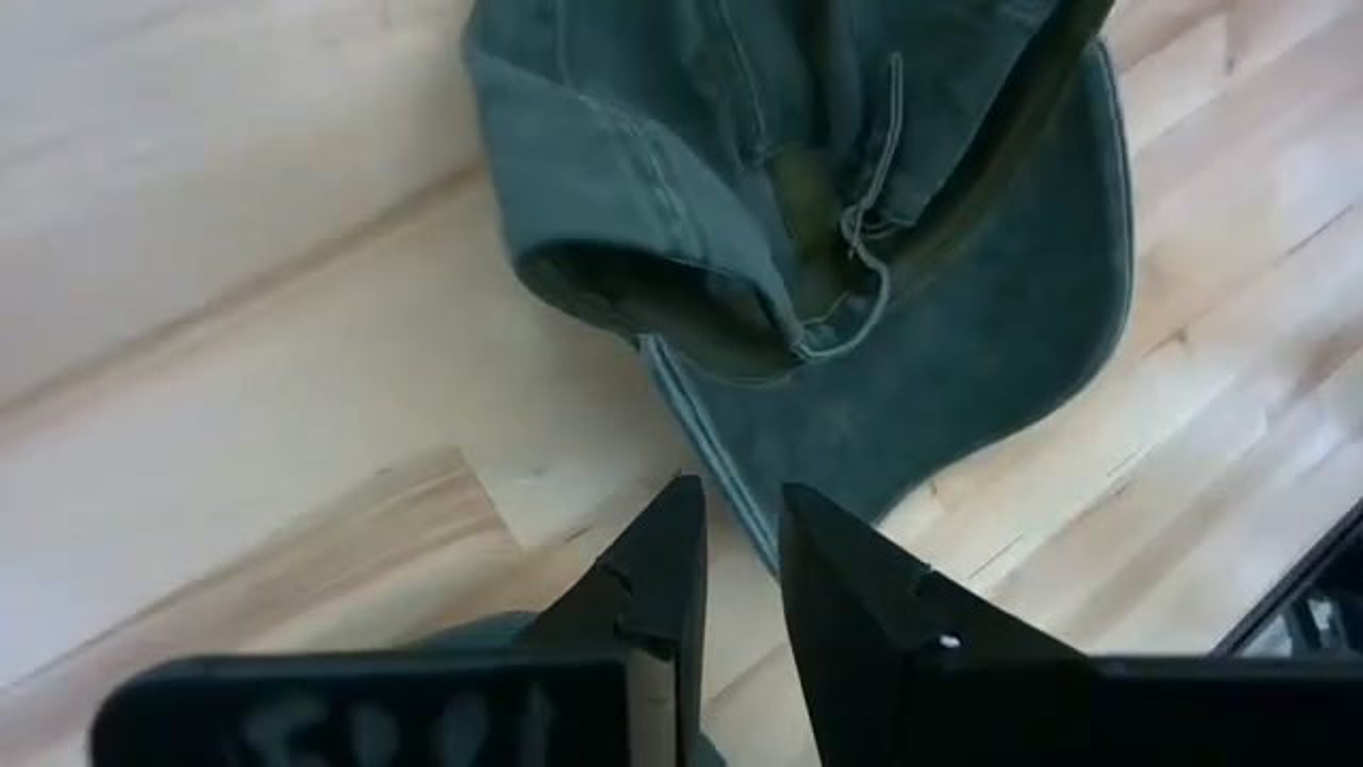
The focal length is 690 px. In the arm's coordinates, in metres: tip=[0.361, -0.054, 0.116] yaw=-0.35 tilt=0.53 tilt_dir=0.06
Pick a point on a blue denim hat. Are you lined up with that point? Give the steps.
Blue denim hat: at (812, 182)
Going straight down, the gripper lands at: (536, 402)
Gap right in the image ≈ 0.078 m
Gap up in the image ≈ 0.067 m
Image right, in the arm's axes = (cos(yaw), sin(yaw)) = (cos(-0.35), sin(-0.35)) = (0.939, -0.343)
Image up, in the arm's axes = (-sin(yaw), cos(yaw)) = (0.343, 0.939)
Move = gap right × image right + gap up × image up = 0.078 × (0.939, -0.343) + 0.067 × (0.343, 0.939) = (0.096, 0.036) m
Goal = tip + move = (0.361, -0.054) + (0.096, 0.036) = (0.457, -0.018) m
Distance to move = √(0.096² + 0.036²) = 0.103 m
Lined up (within 0.02 m)? 0.103 ≥ 0.02, so no
